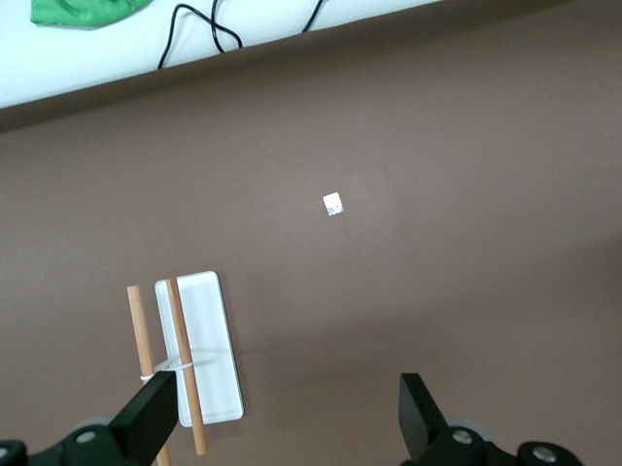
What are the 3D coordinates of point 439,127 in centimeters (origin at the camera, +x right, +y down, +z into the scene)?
(19.6, -17.1, 58.6)

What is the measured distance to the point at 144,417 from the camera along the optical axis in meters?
0.121

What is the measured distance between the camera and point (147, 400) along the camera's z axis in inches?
4.90

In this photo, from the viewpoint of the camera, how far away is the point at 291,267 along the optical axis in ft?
1.975

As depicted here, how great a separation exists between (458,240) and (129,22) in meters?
0.661

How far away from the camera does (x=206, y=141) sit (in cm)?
62.0

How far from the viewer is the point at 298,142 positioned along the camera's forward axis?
1.987 ft

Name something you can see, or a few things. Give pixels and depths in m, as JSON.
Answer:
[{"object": "banded chopsticks", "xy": [185, 364], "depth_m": 0.501}, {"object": "white tray", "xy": [206, 354], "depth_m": 0.607}]

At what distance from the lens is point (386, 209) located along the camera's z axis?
0.590 m

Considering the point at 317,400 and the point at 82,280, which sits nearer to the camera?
the point at 317,400

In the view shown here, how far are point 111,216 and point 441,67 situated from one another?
1.943ft

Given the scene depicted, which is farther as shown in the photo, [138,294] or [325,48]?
[325,48]

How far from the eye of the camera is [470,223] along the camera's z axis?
0.578 m

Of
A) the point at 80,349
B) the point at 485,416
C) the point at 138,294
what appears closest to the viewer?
the point at 138,294

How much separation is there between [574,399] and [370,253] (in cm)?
37.2

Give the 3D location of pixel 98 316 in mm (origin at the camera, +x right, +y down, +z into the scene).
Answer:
(-363, 133, 630)

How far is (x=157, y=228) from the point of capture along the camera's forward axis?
2.047 feet

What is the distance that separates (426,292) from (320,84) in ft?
1.214
